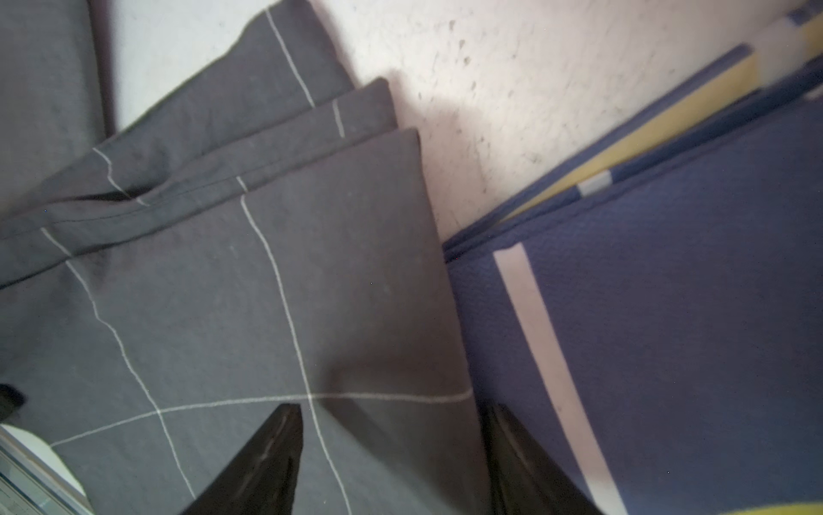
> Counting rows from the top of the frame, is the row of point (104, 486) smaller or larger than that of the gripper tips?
larger
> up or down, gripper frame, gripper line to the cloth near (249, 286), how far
up 3.1 centimeters
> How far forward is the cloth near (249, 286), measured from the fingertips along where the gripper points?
~2.9 centimeters
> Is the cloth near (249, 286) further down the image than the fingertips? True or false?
false
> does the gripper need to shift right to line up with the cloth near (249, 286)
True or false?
false
